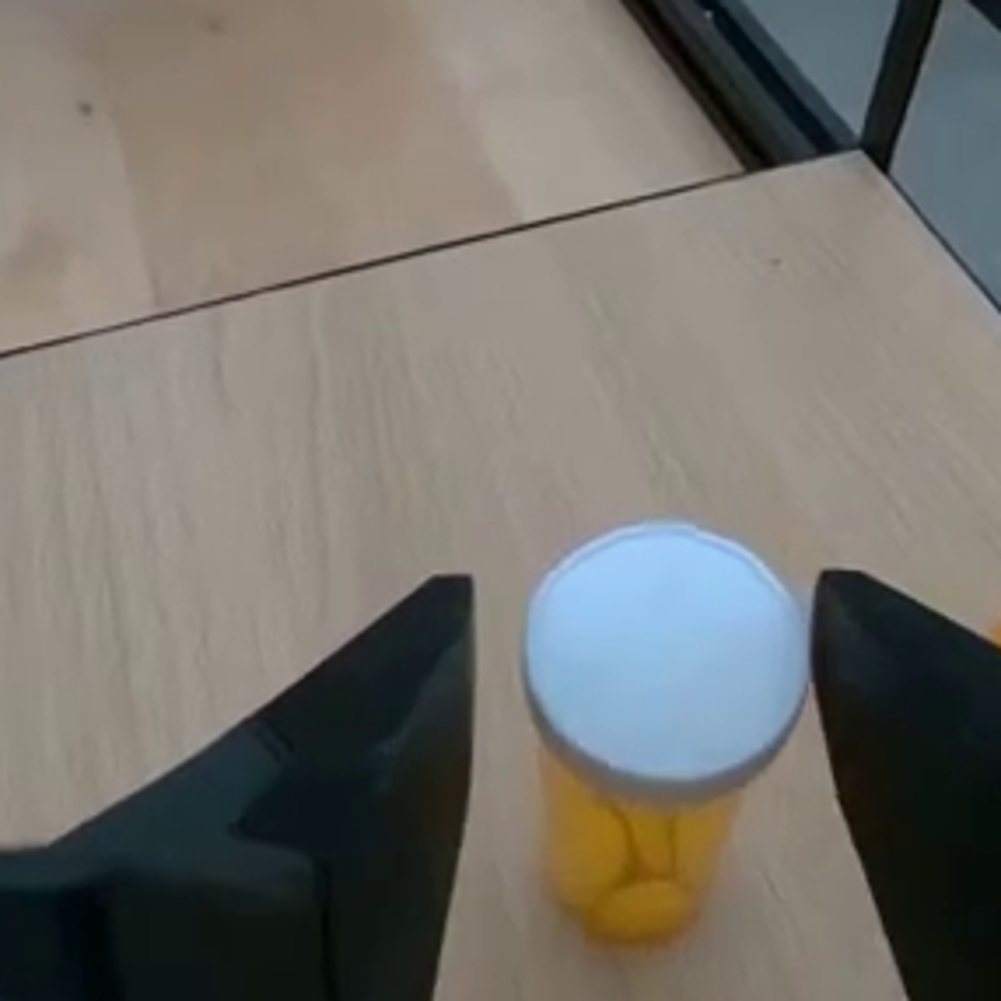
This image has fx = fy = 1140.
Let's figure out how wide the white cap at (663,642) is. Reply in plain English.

Just about 24 millimeters.

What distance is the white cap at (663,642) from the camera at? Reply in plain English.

That's 100 millimeters.

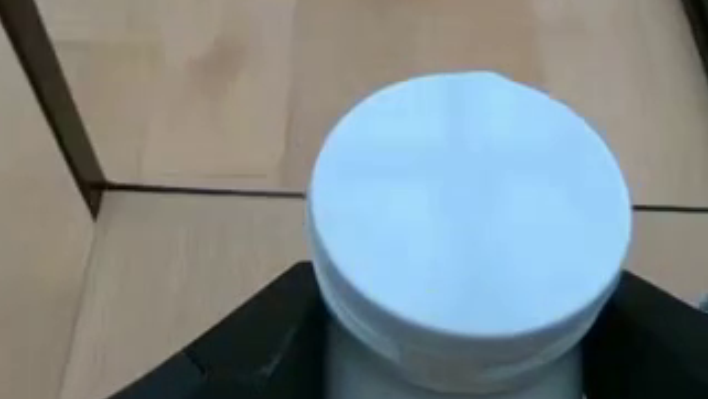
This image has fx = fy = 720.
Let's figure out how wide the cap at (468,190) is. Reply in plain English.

Just about 37 millimeters.

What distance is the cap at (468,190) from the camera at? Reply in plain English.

That's 83 millimeters.

